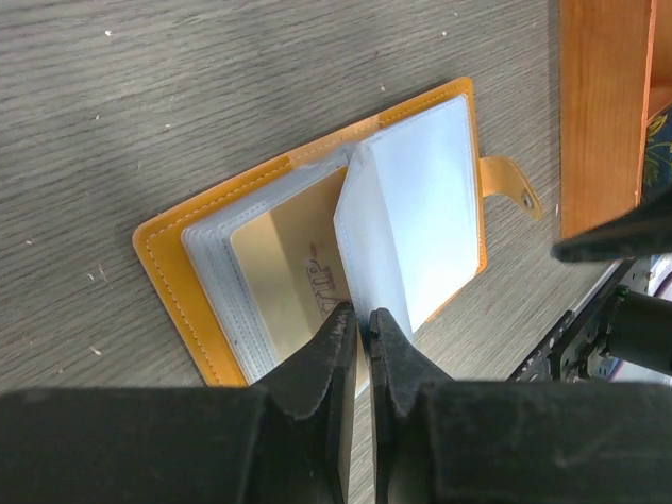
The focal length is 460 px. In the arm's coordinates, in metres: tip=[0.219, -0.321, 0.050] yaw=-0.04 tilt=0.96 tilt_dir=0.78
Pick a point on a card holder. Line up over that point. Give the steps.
Card holder: at (160, 238)
Spot straight below the gripper: (295, 289)
Gap right in the picture: about -0.049 m
Gap up in the picture: about 0.027 m
Picture right, in the arm's axes = (cos(yaw), sin(yaw)) = (cos(-0.04), sin(-0.04)) = (0.999, -0.040)
Picture up, in the arm's axes = (-sin(yaw), cos(yaw)) = (0.040, 0.999)
Move = gap right * picture right + gap up * picture up = -0.049 * (0.999, -0.040) + 0.027 * (0.040, 0.999) = (-0.048, 0.029) m
Target = tip + move = (0.219, -0.321) + (-0.048, 0.029) = (0.171, -0.292) m
Length of the move = sqrt((-0.048)^2 + 0.029^2) = 0.056 m
Lined up before moving (within 0.02 m)? 0.056 >= 0.02, so no
